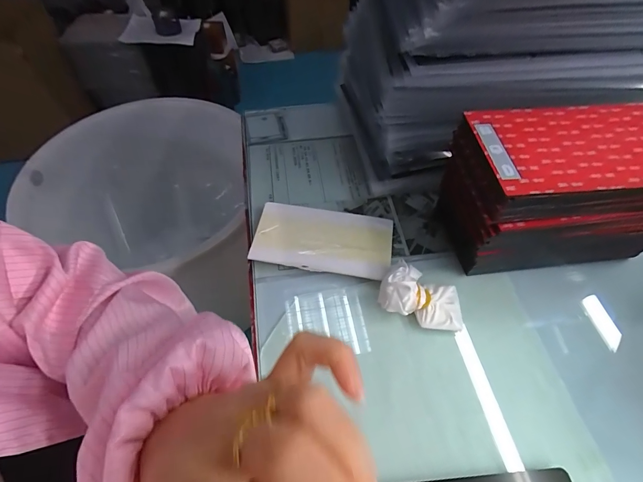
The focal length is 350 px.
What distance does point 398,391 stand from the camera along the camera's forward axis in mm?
309

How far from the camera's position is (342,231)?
1.268 ft

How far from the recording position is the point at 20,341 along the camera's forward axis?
0.248 meters

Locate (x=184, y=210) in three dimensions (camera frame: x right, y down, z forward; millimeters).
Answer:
(-414, -91, 1047)

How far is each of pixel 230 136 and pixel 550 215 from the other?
0.794m

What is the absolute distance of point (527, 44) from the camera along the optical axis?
1.039 feet

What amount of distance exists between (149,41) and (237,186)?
93.8cm

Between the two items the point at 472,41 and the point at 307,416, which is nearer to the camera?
the point at 307,416

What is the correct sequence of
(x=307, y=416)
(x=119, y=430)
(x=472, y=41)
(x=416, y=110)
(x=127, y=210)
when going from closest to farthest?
(x=307, y=416), (x=119, y=430), (x=472, y=41), (x=416, y=110), (x=127, y=210)

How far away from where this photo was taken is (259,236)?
38.4cm

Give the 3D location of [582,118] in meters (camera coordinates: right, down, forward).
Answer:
(0.239, -0.112, 0.317)

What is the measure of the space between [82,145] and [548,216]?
1004 millimetres

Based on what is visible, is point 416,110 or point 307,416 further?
point 416,110

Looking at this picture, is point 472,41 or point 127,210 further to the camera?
point 127,210

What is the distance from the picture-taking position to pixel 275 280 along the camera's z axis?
371mm

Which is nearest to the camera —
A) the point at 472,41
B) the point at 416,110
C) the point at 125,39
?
the point at 472,41

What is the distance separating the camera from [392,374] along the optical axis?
316 millimetres

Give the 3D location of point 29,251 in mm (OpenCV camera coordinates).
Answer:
(-217, 8, 258)

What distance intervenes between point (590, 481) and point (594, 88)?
0.362m

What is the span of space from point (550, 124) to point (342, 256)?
8.91 inches

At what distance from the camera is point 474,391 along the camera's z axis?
0.305m

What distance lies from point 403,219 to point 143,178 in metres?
0.841

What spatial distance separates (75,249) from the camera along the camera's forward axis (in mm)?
288
